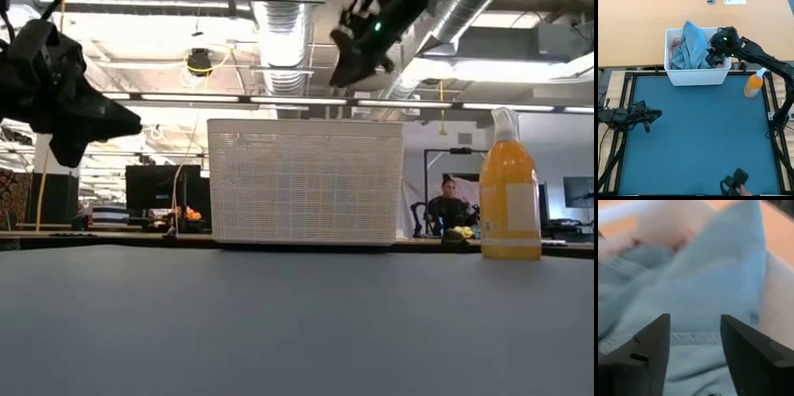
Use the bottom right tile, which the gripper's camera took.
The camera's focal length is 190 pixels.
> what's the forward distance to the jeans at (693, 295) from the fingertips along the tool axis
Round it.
Around 16 centimeters forward.
